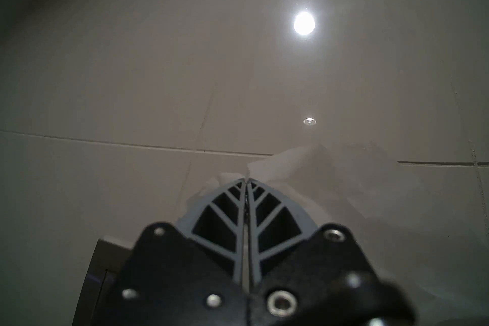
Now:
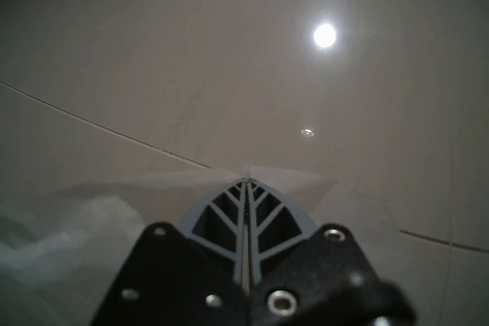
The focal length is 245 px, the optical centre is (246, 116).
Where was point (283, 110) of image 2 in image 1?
[294, 89]
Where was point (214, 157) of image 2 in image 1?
[245, 144]
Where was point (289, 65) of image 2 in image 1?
[287, 50]
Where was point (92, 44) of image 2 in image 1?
[96, 77]
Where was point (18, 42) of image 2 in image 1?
[18, 93]
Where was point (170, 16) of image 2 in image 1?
[163, 35]
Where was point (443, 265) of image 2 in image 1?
[473, 182]
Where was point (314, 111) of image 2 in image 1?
[322, 83]
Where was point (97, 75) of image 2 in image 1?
[110, 103]
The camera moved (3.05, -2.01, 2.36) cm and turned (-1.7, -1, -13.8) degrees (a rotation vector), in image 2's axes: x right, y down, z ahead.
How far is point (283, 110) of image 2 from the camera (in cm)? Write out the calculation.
In image 1: (294, 89)
Lens distortion: small
Corrected for the turn = (294, 89) rotated by (1.7, 1, 13.8) degrees = (305, 94)
Shift in x = 305 - 283 = 22 px
Pixels from centre = 305 - 246 = 59 px
Depth = (focal length * move right - pixels from centre * move ahead) / shift = (245 * 3.05 - 59 * 2.36) / 22 = (747.25 - 139.24) / 22 = 608.01 / 22 = 27.6 cm
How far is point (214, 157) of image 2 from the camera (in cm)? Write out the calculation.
In image 1: (245, 144)
Lens distortion: small
Corrected for the turn = (245, 144) rotated by (1.7, 1, 13.8) degrees = (243, 136)
Shift in x = 243 - 214 = 29 px
Pixels from centre = 243 - 246 = -3 px
Depth = (focal length * move right - pixels from centre * move ahead) / shift = (245 * 3.05 - (-3) * 2.36) / 29 = (747.25 - (-7.08)) / 29 = 754.33 / 29 = 26.0 cm
